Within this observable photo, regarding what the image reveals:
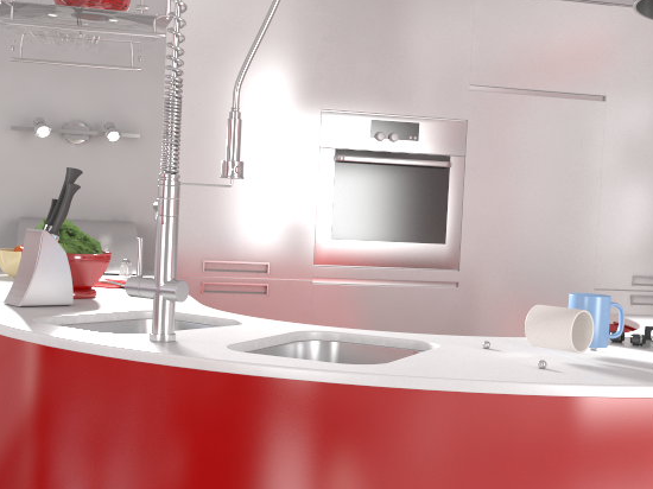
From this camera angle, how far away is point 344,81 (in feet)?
13.3

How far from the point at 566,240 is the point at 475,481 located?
2751 mm

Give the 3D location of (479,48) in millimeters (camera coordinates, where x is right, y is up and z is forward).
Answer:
(603, 777, 4175)

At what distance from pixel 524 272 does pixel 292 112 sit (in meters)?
1.15

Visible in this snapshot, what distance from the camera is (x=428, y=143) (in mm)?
4142

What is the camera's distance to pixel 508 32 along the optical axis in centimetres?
421

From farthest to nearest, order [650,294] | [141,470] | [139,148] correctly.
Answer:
[650,294], [139,148], [141,470]

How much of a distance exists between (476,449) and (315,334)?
0.63m

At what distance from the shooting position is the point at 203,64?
3.90 m

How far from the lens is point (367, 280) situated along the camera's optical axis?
4119 millimetres

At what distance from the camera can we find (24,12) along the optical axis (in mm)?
2813

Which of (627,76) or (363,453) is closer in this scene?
(363,453)

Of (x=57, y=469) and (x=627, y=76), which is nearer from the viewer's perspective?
(x=57, y=469)

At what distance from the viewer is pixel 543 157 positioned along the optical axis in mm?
4268

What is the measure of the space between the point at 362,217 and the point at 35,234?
183 centimetres

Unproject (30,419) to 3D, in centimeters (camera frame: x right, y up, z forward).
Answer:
(-56, -33, 200)

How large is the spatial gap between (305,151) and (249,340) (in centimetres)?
205

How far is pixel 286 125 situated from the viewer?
3995 millimetres

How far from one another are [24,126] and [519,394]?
101 inches

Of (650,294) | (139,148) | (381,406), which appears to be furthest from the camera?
(650,294)

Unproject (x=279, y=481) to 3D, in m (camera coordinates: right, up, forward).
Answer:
(-0.08, -0.39, 1.73)

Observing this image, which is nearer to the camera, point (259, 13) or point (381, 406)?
point (381, 406)

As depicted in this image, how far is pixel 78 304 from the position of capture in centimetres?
254
